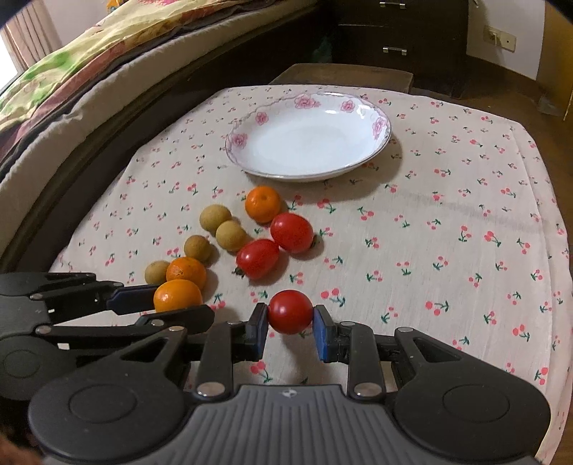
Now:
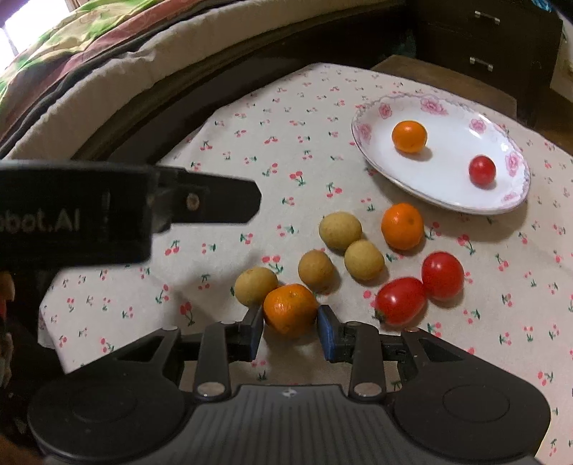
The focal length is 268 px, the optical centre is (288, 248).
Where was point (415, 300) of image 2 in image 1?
[268, 255]
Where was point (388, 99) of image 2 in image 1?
[263, 107]
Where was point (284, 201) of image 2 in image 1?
[182, 208]
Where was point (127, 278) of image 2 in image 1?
hidden
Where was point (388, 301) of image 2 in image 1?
[244, 259]
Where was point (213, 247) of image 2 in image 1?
[136, 252]
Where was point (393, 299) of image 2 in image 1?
[247, 257]
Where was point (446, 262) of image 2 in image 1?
[287, 219]
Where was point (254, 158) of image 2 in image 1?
[164, 181]
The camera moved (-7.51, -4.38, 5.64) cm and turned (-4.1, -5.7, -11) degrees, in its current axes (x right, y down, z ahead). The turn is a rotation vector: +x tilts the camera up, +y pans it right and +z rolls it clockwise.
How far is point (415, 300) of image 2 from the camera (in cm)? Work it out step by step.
In image 1: (268, 255)
Lens distortion: too large to triangulate
Depth by eye ≈ 14.9 cm
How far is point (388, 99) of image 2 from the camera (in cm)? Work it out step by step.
In image 1: (263, 107)
Lens distortion: too large to triangulate
Depth by eye ≈ 25.0 cm
